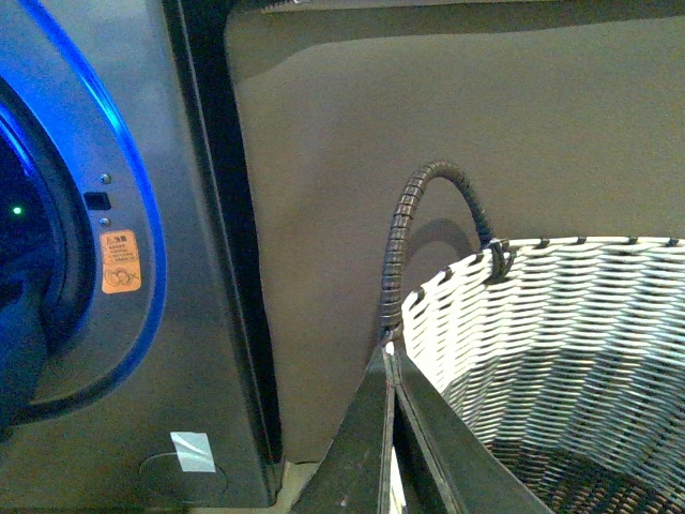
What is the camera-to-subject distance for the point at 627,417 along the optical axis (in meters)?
0.426

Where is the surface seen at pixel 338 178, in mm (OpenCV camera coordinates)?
(-3, -68, 345)

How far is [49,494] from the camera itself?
0.538m

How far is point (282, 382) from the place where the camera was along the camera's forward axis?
467mm

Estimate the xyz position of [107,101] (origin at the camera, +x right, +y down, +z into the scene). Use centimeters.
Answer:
(-16.8, -11.5, 30.1)

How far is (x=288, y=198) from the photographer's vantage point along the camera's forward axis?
0.358 meters

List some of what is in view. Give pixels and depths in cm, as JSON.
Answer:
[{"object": "woven basket", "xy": [558, 320], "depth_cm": 38.9}, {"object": "machine", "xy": [202, 353], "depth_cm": 41.5}, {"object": "clothes", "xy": [16, 343], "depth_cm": 37.2}]

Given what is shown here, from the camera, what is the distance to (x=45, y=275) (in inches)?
15.60

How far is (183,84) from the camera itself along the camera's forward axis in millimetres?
300

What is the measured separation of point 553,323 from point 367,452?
377 millimetres

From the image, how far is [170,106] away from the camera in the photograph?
30.2cm

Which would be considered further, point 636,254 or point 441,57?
point 636,254

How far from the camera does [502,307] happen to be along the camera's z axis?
1.197 ft

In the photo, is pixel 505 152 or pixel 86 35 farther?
pixel 505 152

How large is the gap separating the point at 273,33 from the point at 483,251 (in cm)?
21.7

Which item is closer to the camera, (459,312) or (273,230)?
(459,312)

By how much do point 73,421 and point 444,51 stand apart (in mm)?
523

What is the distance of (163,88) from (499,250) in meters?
0.271
